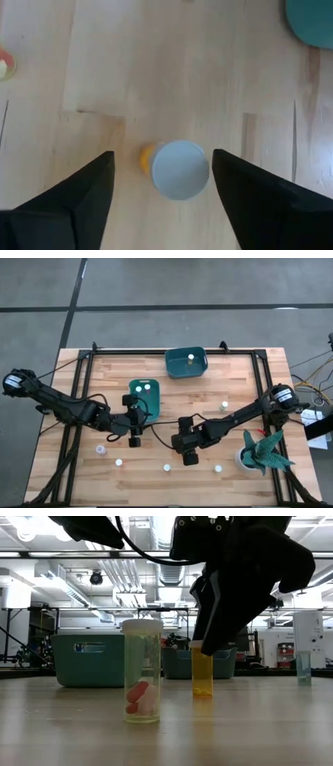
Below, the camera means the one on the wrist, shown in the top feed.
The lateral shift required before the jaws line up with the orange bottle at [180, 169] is 0.3 cm to the right.
